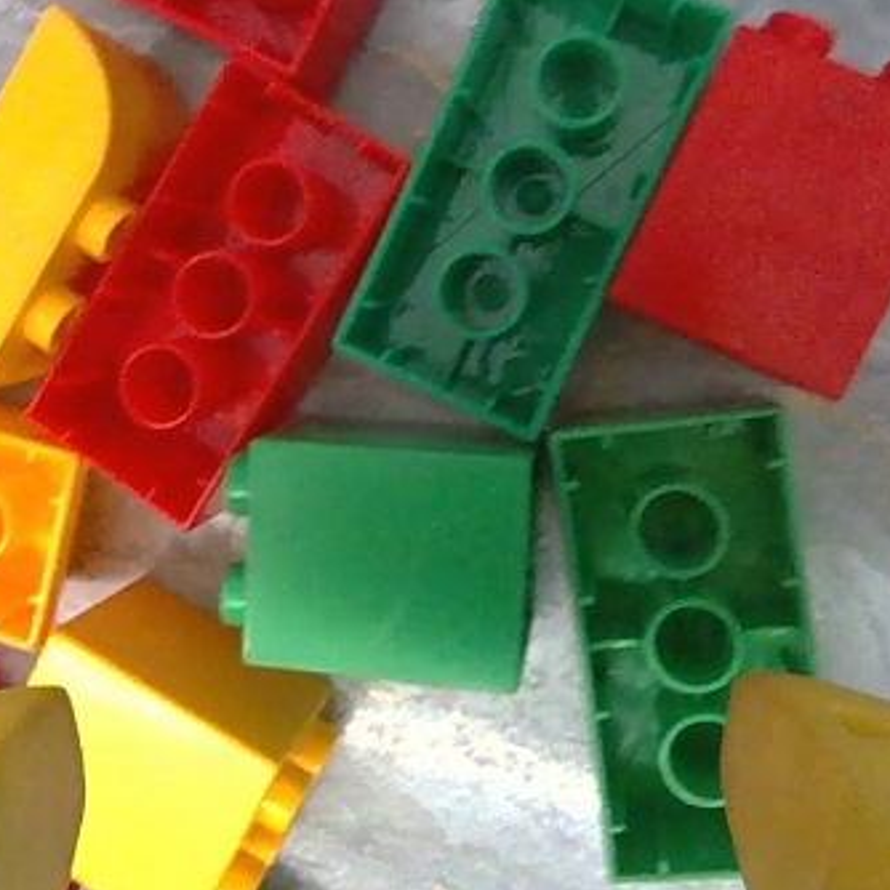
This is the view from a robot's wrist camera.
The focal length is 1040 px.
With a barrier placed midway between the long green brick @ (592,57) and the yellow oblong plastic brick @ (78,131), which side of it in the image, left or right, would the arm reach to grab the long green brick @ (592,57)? right
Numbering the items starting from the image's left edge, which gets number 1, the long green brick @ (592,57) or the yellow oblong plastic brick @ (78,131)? the yellow oblong plastic brick
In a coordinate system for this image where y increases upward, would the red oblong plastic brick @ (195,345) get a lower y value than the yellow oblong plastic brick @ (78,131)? yes
